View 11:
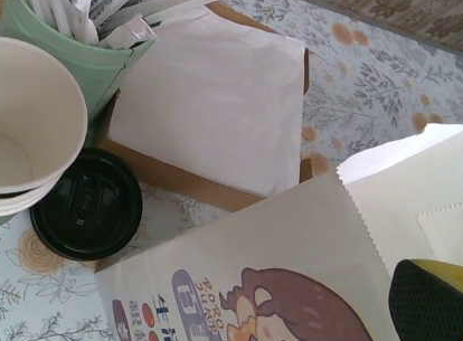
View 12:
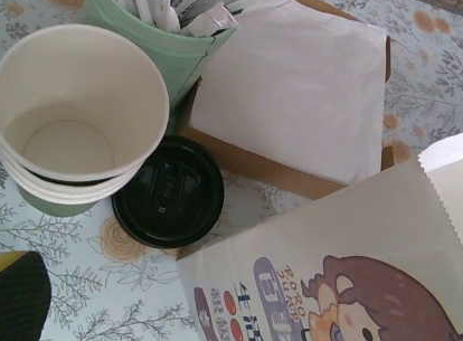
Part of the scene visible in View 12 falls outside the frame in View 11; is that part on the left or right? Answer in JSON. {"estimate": "left"}
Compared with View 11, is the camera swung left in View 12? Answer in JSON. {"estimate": "yes"}
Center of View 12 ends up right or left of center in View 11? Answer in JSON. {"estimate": "left"}
